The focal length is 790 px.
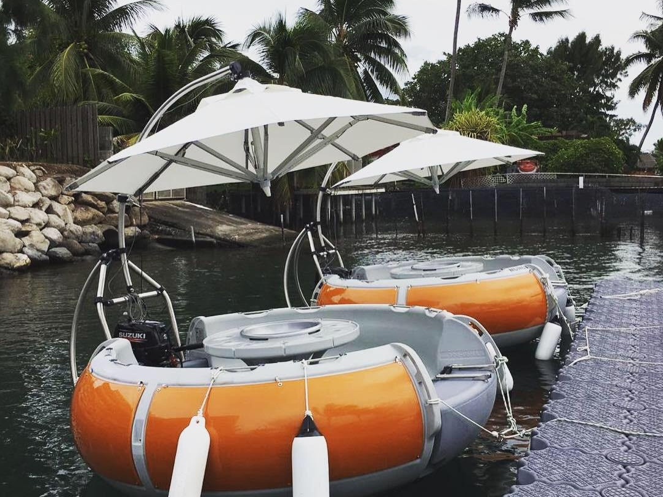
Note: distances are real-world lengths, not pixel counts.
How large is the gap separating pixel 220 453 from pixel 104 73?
29.1 m

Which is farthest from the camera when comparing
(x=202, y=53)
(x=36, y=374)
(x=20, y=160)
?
(x=202, y=53)

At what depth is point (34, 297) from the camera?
16919mm

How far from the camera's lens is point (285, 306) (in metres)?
15.0

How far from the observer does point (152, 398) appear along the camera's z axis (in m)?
5.20

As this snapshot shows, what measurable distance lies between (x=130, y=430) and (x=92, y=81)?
2905 cm

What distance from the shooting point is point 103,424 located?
17.5 feet

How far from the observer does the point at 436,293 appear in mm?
9540

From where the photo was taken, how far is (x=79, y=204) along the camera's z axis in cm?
2636

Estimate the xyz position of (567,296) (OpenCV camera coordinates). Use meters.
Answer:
(3.32, 0.68, 11.12)

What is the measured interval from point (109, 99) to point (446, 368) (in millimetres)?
29226

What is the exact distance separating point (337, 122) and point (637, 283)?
6940 mm

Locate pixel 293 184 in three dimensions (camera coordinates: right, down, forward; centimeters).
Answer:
(-159, -269, 3337)

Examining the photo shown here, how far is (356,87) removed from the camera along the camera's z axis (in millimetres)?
34313

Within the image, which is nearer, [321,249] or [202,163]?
[202,163]

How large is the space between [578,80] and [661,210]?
89.8 feet

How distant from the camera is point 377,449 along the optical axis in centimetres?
516

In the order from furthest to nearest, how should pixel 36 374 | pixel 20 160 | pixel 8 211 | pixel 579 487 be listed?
pixel 20 160 > pixel 8 211 > pixel 36 374 > pixel 579 487

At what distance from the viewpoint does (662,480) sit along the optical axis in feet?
16.3

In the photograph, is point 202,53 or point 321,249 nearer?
point 321,249

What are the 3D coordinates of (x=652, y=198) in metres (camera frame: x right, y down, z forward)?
(15.94, -2.46, 39.19)

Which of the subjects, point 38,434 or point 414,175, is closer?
point 38,434

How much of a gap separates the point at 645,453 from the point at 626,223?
32030mm
